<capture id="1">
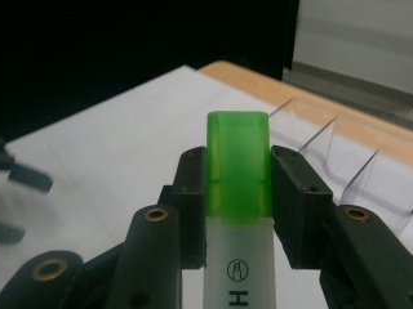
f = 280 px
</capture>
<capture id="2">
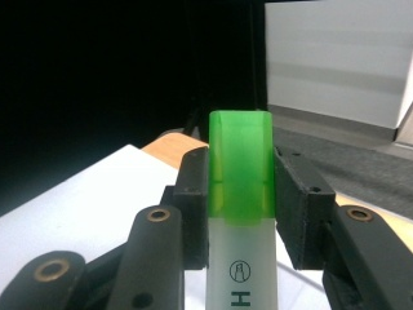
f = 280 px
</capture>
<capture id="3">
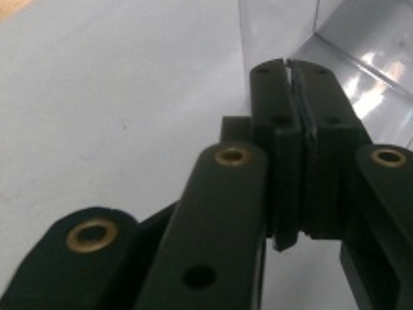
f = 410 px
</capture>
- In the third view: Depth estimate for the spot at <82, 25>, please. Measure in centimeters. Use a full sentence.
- The spot at <82, 25> appears at a camera distance of 17.7 centimetres.
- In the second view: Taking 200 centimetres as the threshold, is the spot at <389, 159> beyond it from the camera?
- No.
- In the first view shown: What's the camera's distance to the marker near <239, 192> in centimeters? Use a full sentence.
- From the lens, the marker near <239, 192> is about 8.9 centimetres away.
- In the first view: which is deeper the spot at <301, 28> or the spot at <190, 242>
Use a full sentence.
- Of the spot at <301, 28> and the spot at <190, 242>, the camera is farther from the spot at <301, 28>.
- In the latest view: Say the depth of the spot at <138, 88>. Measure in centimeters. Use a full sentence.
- The spot at <138, 88> sits 16.0 centimetres from the camera.
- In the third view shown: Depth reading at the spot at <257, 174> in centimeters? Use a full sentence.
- The depth of the spot at <257, 174> is 7.5 centimetres.
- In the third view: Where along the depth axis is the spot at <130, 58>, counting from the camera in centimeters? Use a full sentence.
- In camera coordinates, the spot at <130, 58> has a depth of 16.7 centimetres.
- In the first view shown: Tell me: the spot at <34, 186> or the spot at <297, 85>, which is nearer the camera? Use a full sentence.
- Comparing how far the spot at <34, 186> and the spot at <297, 85> are from the camera, the nearer is the spot at <34, 186>.
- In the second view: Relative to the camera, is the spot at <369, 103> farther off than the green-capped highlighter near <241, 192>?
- Yes.
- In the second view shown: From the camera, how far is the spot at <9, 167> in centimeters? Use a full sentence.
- The camera sees the spot at <9, 167> at a depth of 71.7 centimetres.
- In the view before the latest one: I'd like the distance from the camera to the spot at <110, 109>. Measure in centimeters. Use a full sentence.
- The depth of the spot at <110, 109> is 91.8 centimetres.
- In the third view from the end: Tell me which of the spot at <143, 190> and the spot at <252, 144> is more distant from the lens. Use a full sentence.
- Of the spot at <143, 190> and the spot at <252, 144>, the one farther from the camera is the spot at <143, 190>.
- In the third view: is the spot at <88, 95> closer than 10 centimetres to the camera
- No.
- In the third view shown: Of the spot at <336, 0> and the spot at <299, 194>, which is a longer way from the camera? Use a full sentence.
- Between the spot at <336, 0> and the spot at <299, 194>, the object deeper in the scene is the spot at <336, 0>.
